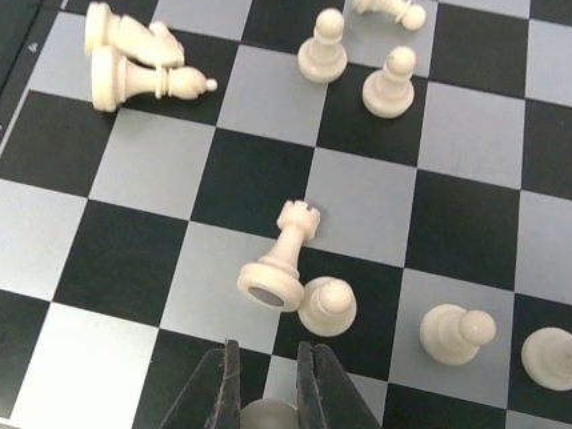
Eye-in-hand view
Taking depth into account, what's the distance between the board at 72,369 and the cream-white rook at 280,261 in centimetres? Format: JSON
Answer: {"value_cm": 6.3}
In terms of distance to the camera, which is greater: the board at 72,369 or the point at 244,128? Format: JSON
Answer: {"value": "point at 244,128"}
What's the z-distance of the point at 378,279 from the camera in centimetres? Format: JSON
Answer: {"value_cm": 15.0}
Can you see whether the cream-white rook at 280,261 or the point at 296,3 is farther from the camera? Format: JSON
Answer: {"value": "point at 296,3"}
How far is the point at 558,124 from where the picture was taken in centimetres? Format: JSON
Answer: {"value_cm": 16.9}
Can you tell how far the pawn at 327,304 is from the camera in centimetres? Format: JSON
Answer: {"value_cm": 13.4}
